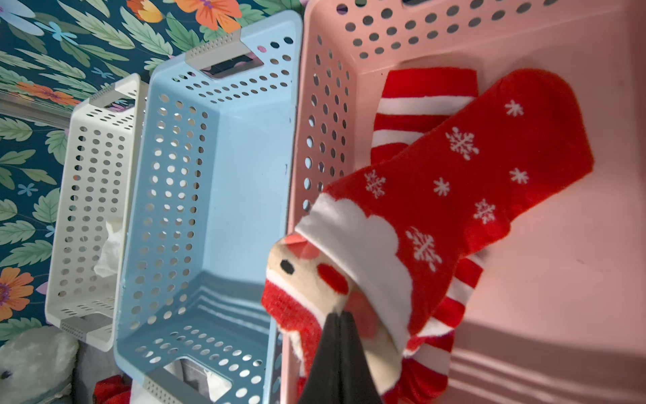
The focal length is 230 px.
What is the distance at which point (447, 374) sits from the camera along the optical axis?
0.157 meters

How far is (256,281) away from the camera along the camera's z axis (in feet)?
0.865

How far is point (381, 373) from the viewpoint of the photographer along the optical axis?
8.9 centimetres

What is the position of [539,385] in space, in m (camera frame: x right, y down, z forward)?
(0.137, 0.118, 0.150)

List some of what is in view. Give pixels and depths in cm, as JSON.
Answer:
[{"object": "red-white striped sock", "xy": [419, 104], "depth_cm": 18.9}, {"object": "pink basket", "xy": [332, 88], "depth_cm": 19.5}, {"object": "red Santa sock", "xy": [444, 189], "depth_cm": 14.7}]

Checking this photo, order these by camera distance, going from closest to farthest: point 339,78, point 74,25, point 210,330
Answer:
1. point 339,78
2. point 210,330
3. point 74,25

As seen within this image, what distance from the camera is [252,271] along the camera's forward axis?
26.8cm

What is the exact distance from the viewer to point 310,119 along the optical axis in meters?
0.176

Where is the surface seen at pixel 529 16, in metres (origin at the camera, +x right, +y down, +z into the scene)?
(0.141, -0.121, 0.162)

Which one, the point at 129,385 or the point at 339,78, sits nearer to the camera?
the point at 339,78

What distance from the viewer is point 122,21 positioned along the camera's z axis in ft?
0.930

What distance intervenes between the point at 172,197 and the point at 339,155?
0.712 ft

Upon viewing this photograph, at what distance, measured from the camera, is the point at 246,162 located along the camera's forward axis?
0.951ft

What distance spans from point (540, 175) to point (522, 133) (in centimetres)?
2.8

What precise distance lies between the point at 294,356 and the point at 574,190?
21.5cm

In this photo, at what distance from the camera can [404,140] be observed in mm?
191

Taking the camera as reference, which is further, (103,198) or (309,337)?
(103,198)

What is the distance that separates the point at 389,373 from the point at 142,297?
0.949 ft
